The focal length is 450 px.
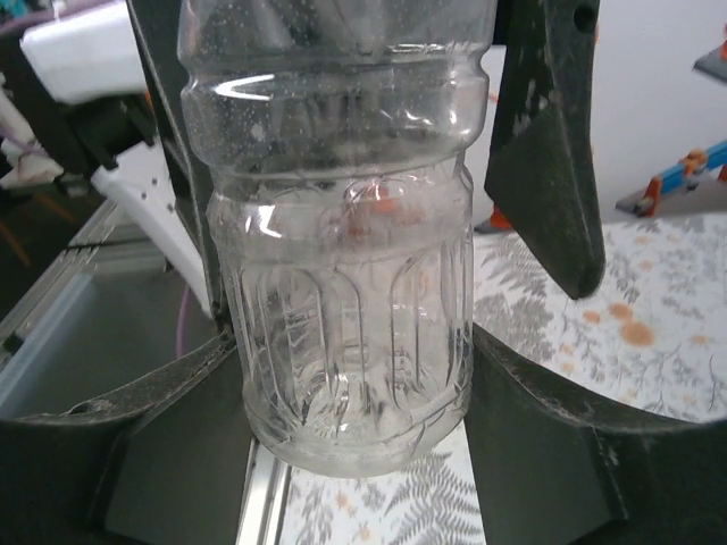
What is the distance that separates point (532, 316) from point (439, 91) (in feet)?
1.920

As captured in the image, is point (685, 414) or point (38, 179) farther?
point (38, 179)

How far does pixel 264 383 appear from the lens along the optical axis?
100 mm

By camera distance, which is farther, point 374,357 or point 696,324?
point 696,324

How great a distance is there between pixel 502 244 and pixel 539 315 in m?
0.159

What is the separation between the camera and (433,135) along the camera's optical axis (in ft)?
0.268

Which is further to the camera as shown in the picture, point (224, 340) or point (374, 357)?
point (224, 340)

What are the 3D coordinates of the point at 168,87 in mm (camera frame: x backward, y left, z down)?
(-130, 58, -54)

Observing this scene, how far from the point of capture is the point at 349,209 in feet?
0.266

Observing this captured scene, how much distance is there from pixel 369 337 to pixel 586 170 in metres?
0.077

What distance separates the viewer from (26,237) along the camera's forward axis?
7.793 feet

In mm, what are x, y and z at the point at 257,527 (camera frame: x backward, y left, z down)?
(-469, 115, 272)

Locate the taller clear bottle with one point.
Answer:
(347,307)

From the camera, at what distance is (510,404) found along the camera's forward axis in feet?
0.301

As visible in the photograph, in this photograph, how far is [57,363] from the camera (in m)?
0.703

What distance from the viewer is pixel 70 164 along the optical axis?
409 mm

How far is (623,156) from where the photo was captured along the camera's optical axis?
2.370 ft

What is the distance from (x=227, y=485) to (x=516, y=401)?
0.070m
